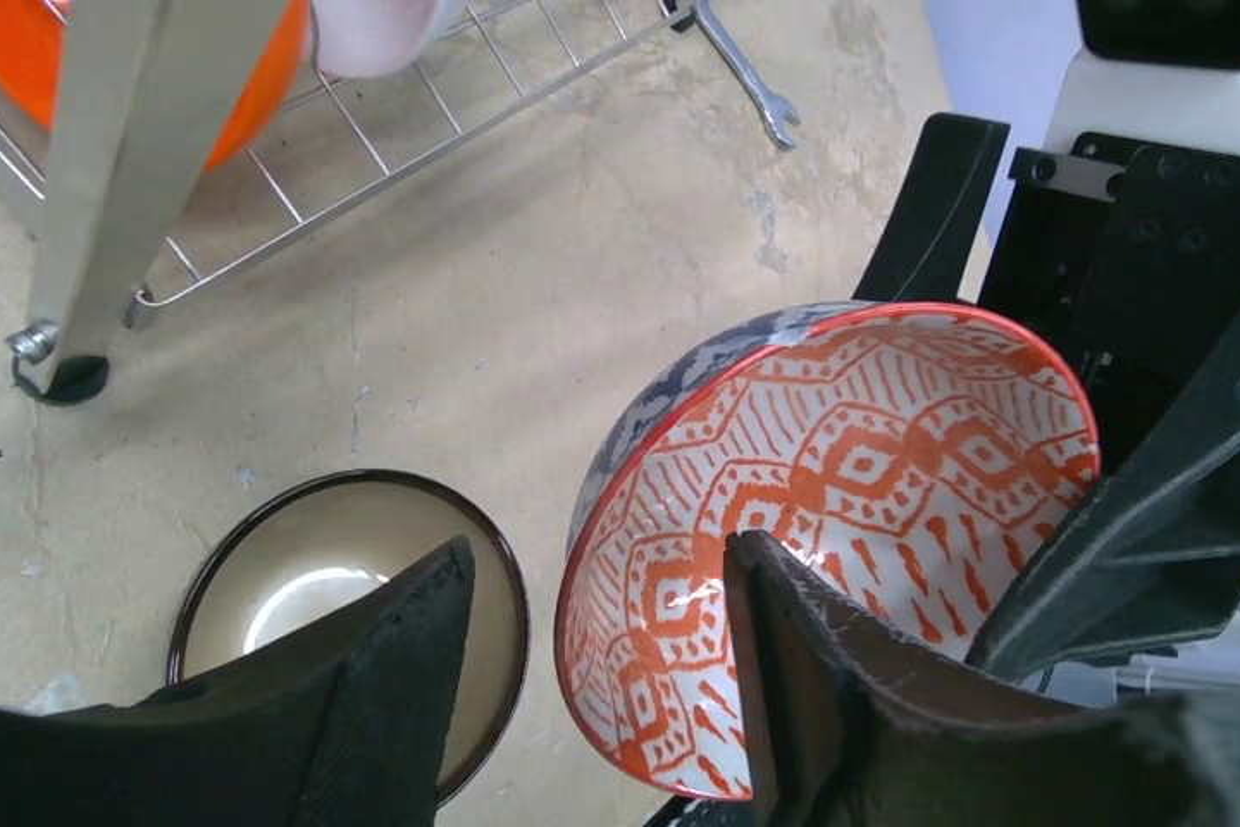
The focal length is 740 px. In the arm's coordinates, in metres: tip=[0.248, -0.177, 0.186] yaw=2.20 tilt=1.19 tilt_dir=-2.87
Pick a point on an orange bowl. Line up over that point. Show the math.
Orange bowl: at (24, 61)
Going straight down, the gripper lands at: (330, 563)
Gap right in the picture ≈ -0.108 m
Gap up in the picture ≈ 0.133 m
Picture right, in the arm's axes = (cos(yaw), sin(yaw)) = (cos(2.20), sin(2.20)) = (-0.589, 0.808)
Picture up, in the arm's axes = (-sin(yaw), cos(yaw)) = (-0.808, -0.589)
Move = gap right × picture right + gap up × picture up = -0.108 × (-0.589, 0.808) + 0.133 × (-0.808, -0.589) = (-0.044, -0.166) m
Goal = tip + move = (0.248, -0.177) + (-0.044, -0.166) = (0.204, -0.343) m
Distance to move = √((-0.044)² + (-0.166)²) = 0.172 m
Already lined up (within 0.02 m)? 0.172 ≥ 0.02, so no
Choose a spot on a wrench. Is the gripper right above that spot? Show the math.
Wrench: at (775, 107)
Going straight down, the gripper lands at: (330, 563)
Gap right in the picture ≈ 0.265 m
Gap up in the picture ≈ 0.311 m
Picture right, in the arm's axes = (cos(yaw), sin(yaw)) = (cos(2.20), sin(2.20)) = (-0.589, 0.808)
Picture up, in the arm's axes = (-sin(yaw), cos(yaw)) = (-0.808, -0.589)
Move = gap right × picture right + gap up × picture up = 0.265 × (-0.589, 0.808) + 0.311 × (-0.808, -0.589) = (-0.407, 0.031) m
Goal = tip + move = (0.248, -0.177) + (-0.407, 0.031) = (-0.159, -0.146) m
Distance to move = √((-0.407)² + 0.031²) = 0.408 m
Lined up (within 0.02 m)? 0.408 ≥ 0.02, so no
